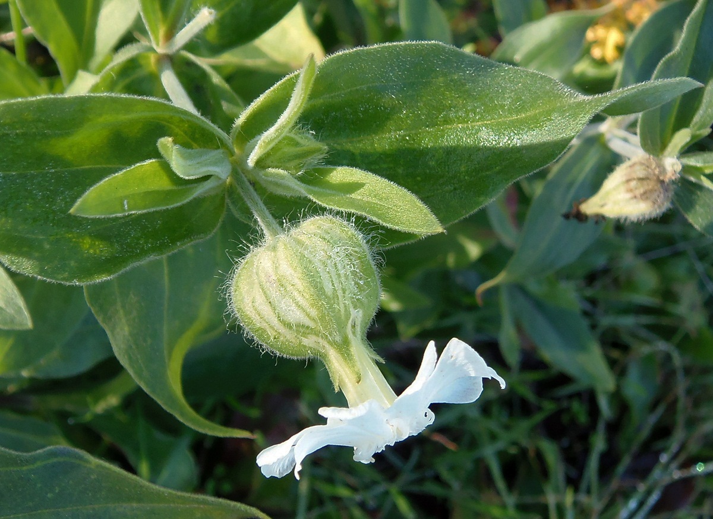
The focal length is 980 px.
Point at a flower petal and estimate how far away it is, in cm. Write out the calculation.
Position in the image: (334, 433)
Edge pixels: (257, 462), (385, 420)
Size in the image = √((385 − 257)² + (462 − 420)²) = 135 px
Actual size ≈ 1.3 cm
Distance = focal length × actual size ÷ size in the image = 980 × 1.3 ÷ 135 = 9.4 cm
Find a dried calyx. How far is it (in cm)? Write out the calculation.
Position in the image: (633, 191)
Edge pixels: (564, 217), (680, 170)
Size in the image = √((680 − 564)² + (217 − 170)²) = 125 px
Actual size ≈ 1.7 cm
Distance = focal length × actual size ÷ size in the image = 980 × 1.7 ÷ 125 = 13.3 cm
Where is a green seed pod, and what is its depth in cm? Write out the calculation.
Position in the image: (310, 294)
Edge pixels: (271, 239), (359, 377)
Size in the image = √((359 − 271)² + (377 − 239)²) = 164 px
Actual size ≈ 1.8 cm
Distance = focal length × actual size ÷ size in the image = 980 × 1.8 ÷ 164 = 10.8 cm
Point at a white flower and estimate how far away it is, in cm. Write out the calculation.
Position in the image: (392, 418)
Edge pixels: (264, 471), (486, 364)
Size in the image = √((486 − 264)² + (471 − 364)²) = 246 px
Actual size ≈ 2.5 cm
Distance = focal length × actual size ÷ size in the image = 980 × 2.5 ÷ 246 = 10.0 cm
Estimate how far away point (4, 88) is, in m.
0.140
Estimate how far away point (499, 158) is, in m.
0.119
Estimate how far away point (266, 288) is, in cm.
10.7
